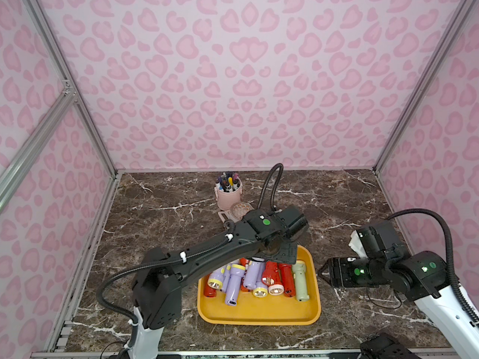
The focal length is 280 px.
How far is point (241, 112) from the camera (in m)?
1.06
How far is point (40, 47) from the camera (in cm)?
82.2
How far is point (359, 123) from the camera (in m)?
1.09
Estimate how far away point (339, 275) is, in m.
0.62
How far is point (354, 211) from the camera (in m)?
1.09
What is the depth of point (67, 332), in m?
0.83
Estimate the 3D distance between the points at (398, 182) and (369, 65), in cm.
49.7
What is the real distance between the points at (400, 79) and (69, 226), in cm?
125.5
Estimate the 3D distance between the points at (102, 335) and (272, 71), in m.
0.98
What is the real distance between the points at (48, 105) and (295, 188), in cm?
92.0
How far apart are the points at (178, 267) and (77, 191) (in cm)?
74.0
